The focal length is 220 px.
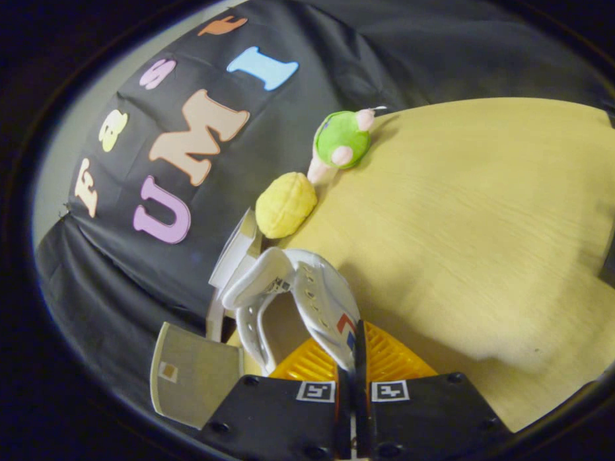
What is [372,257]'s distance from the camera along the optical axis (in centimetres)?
22.0

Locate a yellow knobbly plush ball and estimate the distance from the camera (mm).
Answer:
(287,205), 446 mm

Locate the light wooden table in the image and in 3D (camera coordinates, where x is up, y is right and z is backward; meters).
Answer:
(489, 224), at (0.008, 0.138, -0.123)

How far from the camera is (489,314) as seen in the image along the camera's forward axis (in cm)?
9.0

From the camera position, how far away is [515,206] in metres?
0.11

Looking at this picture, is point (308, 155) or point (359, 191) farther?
point (308, 155)

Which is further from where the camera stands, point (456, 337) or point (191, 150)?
point (191, 150)

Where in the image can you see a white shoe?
[316, 298]

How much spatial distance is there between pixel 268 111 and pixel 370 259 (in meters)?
0.78

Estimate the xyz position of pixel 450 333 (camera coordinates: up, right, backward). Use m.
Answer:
(-0.079, 0.090, -0.104)

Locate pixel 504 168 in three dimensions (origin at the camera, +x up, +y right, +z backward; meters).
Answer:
(0.072, 0.177, -0.131)

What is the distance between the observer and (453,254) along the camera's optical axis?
0.14m

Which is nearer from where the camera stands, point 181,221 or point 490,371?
point 490,371

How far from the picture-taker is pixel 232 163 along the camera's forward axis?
2.639 feet

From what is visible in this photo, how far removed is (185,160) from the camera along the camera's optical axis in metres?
0.78

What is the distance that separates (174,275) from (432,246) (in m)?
1.18

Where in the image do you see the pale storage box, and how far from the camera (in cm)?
[234,254], 46.7 cm

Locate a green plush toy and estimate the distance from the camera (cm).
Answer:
[341,140], 37.5 cm

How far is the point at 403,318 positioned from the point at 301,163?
0.78 meters

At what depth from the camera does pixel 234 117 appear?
71.3 cm

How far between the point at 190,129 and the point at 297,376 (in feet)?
3.22

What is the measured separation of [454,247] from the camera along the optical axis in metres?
0.14
